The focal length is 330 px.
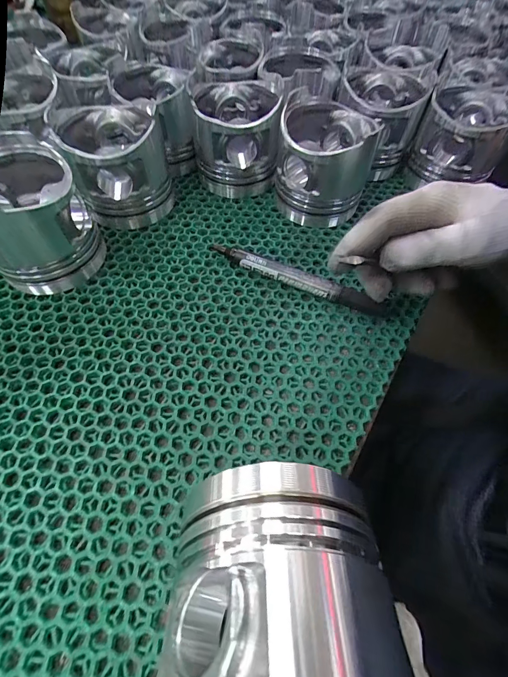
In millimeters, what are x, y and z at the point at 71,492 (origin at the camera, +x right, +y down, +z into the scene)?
(-115, 97, 208)

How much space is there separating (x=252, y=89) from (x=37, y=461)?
382mm

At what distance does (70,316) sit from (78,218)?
83 mm

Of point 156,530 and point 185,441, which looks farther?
point 185,441

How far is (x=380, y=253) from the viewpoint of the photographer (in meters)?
0.215

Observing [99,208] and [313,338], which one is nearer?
[313,338]

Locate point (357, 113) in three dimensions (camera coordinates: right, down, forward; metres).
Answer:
(0.098, -0.213, 0.312)

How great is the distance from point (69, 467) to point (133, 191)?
23.2 cm

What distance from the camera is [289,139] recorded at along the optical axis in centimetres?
28.2

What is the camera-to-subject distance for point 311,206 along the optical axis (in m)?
0.316

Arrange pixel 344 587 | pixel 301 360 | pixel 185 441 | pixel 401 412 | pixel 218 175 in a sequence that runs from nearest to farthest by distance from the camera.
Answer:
pixel 344 587, pixel 185 441, pixel 301 360, pixel 218 175, pixel 401 412

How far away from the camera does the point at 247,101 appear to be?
1.116ft

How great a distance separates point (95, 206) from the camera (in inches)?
12.25

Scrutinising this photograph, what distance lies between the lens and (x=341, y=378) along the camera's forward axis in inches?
10.00

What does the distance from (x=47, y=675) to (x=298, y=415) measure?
0.629ft

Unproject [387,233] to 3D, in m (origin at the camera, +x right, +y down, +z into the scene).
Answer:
(0.085, -0.067, 0.211)

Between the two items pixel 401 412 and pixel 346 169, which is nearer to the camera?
pixel 346 169

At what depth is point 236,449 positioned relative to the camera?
0.228 meters

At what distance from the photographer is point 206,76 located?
354mm

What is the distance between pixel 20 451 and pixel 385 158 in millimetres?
424

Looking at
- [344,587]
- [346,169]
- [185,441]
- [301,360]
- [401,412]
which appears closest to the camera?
[344,587]

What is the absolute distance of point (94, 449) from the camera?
0.728 feet

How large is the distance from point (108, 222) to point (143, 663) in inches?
13.15
